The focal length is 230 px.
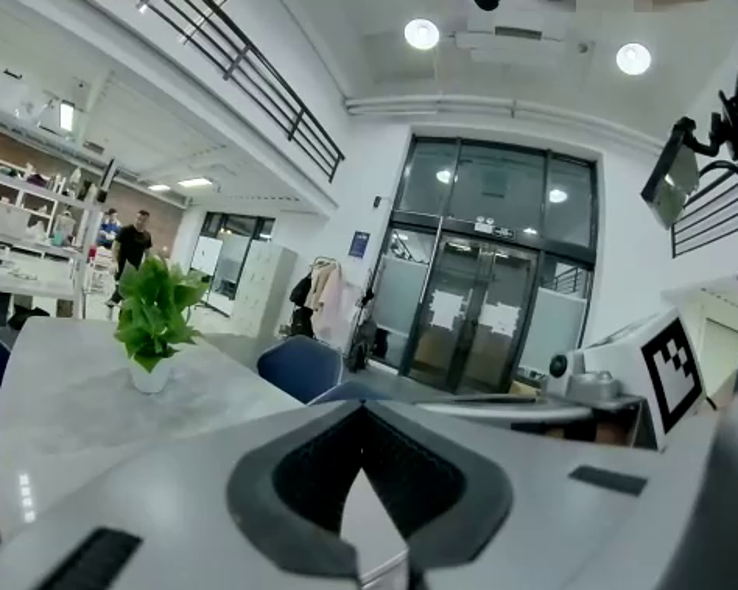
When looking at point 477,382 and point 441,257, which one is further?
point 441,257

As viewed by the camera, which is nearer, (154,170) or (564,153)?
(564,153)

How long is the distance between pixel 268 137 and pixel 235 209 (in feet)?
11.43

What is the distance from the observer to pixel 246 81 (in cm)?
207.4

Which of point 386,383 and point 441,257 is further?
point 441,257

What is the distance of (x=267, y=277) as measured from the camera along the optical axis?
397.1 centimetres

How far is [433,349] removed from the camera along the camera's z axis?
368.0 cm

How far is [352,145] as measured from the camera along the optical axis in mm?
4255

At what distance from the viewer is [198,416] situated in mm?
413

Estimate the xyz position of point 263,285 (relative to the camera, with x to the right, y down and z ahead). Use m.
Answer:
(-1.875, -0.161, 3.971)

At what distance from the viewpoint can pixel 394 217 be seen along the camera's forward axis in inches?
159.96

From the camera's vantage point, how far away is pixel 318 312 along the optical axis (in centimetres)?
358.0

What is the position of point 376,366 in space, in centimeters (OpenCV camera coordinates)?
(12.2, 122.5, 392.8)

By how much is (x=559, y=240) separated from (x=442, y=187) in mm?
2176

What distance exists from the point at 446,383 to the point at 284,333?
108.61 inches

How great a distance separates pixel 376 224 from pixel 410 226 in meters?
0.62

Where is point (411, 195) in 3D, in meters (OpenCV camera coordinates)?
(0.800, -1.842, 4.112)

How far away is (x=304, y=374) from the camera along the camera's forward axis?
971 mm

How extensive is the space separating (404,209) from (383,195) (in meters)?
0.47

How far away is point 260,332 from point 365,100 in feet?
15.85

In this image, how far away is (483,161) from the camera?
3.73 m
